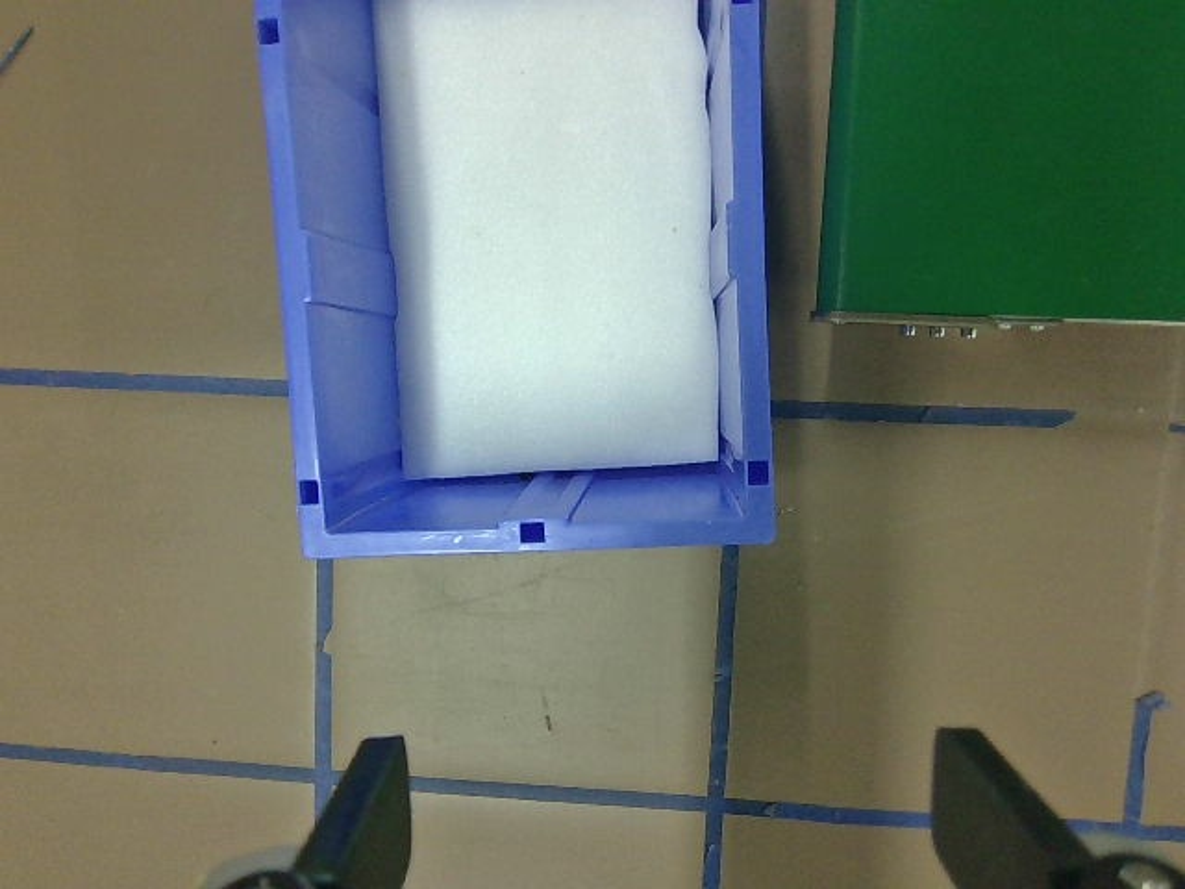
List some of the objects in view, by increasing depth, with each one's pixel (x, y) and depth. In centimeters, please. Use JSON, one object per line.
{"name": "blue plastic bin", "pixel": [337, 276], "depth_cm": 38.9}
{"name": "white foam block", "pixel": [548, 162], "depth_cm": 44.7}

